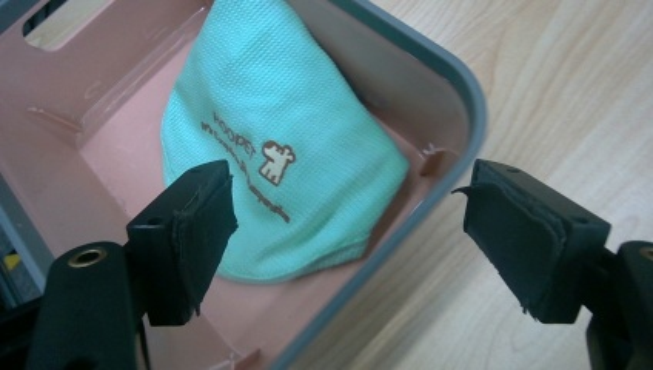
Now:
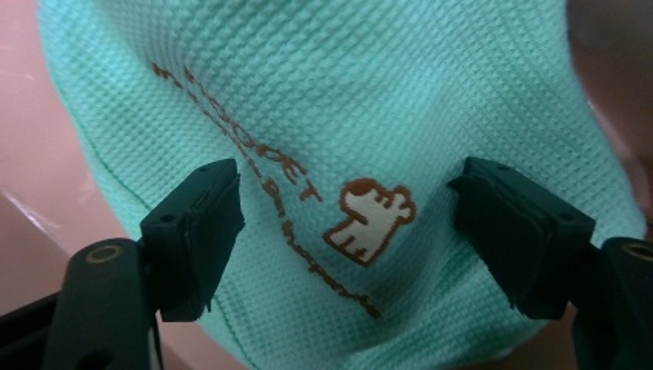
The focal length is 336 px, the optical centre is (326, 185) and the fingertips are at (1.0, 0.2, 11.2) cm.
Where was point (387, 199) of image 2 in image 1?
[281, 151]
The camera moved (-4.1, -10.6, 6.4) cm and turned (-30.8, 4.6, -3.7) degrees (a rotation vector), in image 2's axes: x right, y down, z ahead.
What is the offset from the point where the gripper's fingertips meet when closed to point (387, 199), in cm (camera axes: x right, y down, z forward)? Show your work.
Same point in image 1: (281, 151)
Lens distortion: small
Corrected for the turn = (281, 151) rotated by (30.8, -4.6, 3.7) degrees = (248, -72)
Parallax in y = -72 − 199 = -271 px
Pixels from centre = -72 − 185 = -257 px
Depth = (focal length × move down − pixels from centre × move ahead) ÷ parallax = (336 × (-10.6) − (-257) × 6.4) ÷ (-271) = (-3561.6 − (-1644.8)) ÷ (-271) = -1916.8 ÷ (-271) = 7.1 cm
Right of the camera = (x − centre x) × depth ÷ focal length = (387 − 326) × 7.1 ÷ 336 = 1.3 cm
Down from the camera = (y − centre y) × depth ÷ focal length = (199 − 185) × 7.1 ÷ 336 = 0.3 cm
From the fingertips = (right, down, depth) − fingertips = (1.3, 0.3, 7.1) − (1.0, 0.2, 11.2) = (0.3, 0.1, -4.1) cm
Between the fingers? maybe
